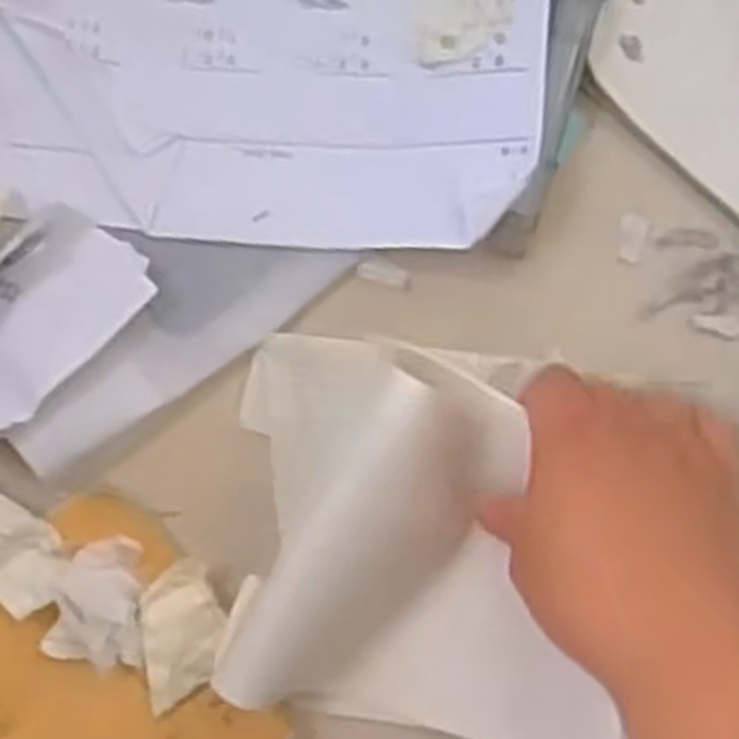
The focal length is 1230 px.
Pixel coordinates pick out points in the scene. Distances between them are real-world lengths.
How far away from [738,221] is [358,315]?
0.163 metres

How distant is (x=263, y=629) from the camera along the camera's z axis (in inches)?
16.73

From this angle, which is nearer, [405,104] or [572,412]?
[572,412]

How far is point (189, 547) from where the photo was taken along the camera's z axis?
0.465 m

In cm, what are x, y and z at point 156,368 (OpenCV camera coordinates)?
(-7.8, 0.0, 45.4)

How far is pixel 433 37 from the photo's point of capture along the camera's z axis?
0.477 metres

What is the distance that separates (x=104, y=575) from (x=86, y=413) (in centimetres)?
5.8

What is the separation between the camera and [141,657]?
444mm

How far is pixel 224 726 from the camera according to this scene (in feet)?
1.486

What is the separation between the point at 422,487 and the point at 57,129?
0.192 metres

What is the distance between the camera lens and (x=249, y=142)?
18.75 inches

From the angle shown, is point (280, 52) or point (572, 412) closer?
point (572, 412)

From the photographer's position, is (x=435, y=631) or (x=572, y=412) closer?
(x=572, y=412)

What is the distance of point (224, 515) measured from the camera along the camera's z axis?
469mm

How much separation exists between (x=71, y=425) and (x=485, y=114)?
0.629 ft

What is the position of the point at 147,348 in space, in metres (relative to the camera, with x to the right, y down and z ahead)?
(-0.081, -0.007, 0.456)

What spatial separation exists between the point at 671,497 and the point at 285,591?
0.444 feet

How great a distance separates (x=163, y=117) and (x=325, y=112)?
0.062 meters

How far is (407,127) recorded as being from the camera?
472 millimetres

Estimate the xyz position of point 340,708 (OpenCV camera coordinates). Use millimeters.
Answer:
(-11, 126, 455)

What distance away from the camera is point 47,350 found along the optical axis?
0.444 meters
